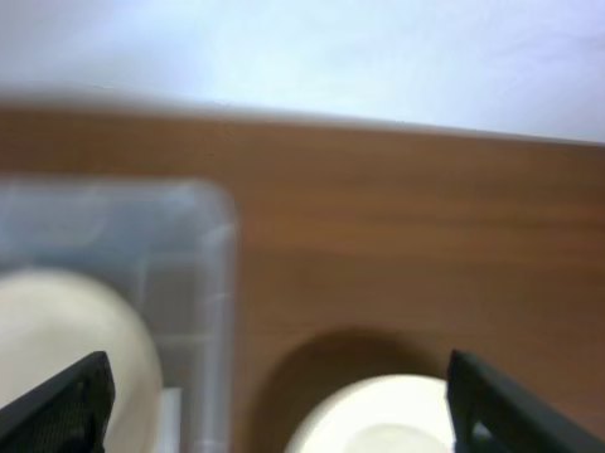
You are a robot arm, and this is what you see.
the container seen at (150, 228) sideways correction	left: 0.09 meters
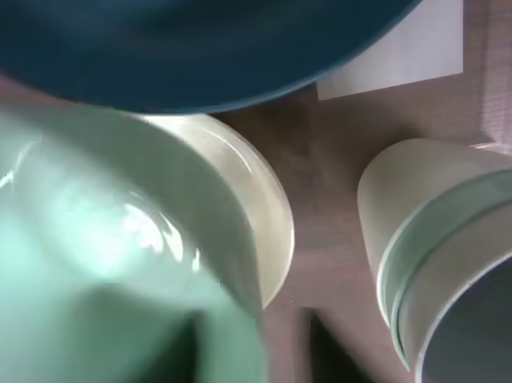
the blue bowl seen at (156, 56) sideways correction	left: 0.04 meters
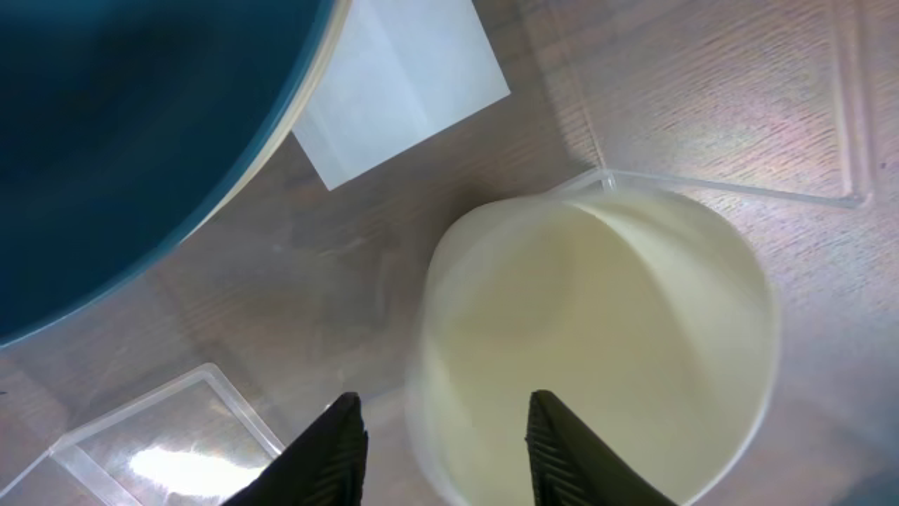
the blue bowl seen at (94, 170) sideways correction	left: 0.08 meters
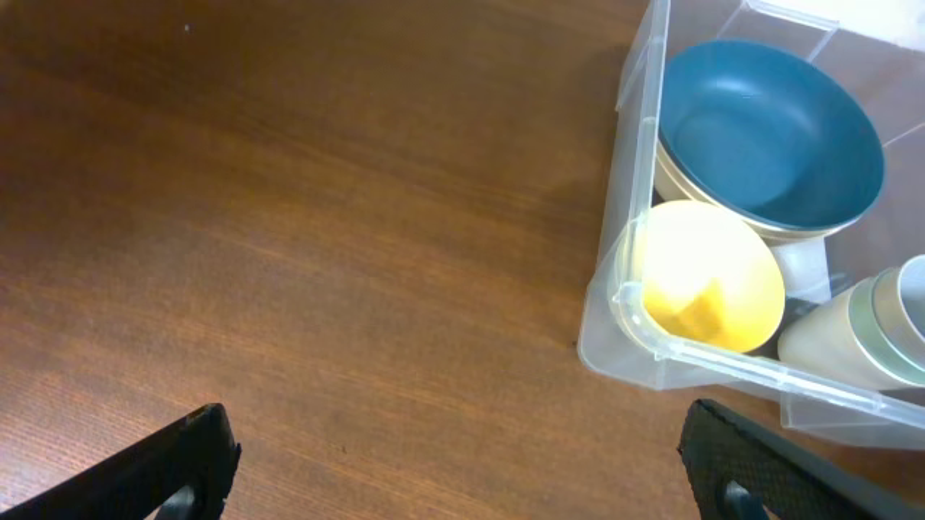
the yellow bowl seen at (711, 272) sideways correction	right: 0.20 meters
